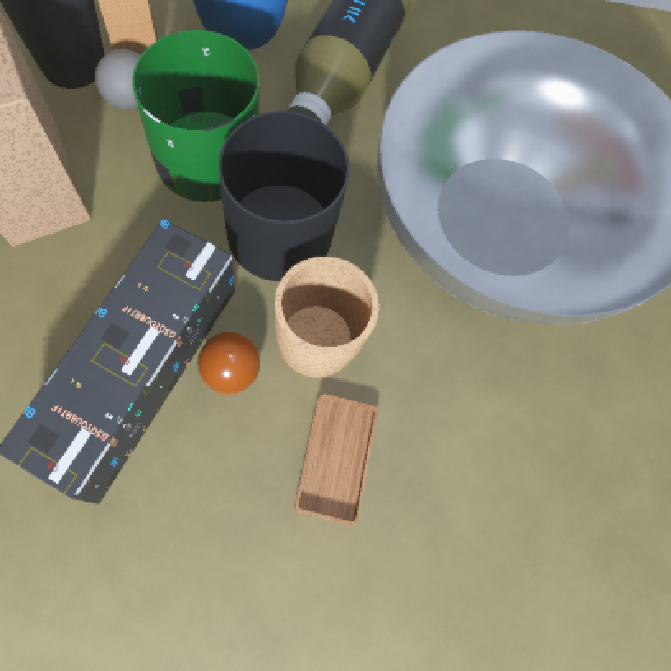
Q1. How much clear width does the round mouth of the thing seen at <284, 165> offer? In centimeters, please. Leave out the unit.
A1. 7.5

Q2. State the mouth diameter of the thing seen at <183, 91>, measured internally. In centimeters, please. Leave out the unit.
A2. 7.7

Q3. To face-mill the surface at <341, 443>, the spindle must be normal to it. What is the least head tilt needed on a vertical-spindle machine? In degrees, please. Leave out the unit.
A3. 0

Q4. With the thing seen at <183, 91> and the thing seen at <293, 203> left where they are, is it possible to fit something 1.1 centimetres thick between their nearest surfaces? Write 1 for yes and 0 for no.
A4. 0

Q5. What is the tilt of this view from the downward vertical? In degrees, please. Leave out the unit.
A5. 20

